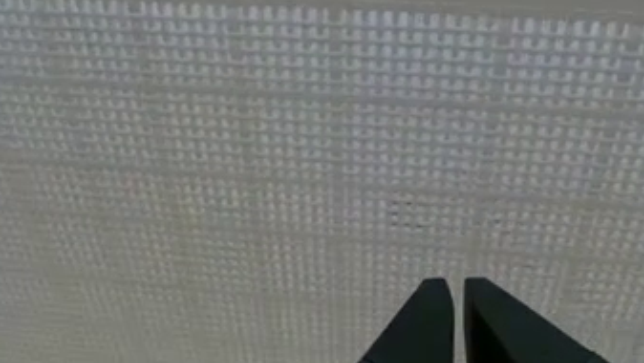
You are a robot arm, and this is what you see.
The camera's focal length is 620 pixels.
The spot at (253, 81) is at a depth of 0.158 m.
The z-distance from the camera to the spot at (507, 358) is 0.075 m.
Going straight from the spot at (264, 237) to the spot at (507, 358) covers 0.115 m.
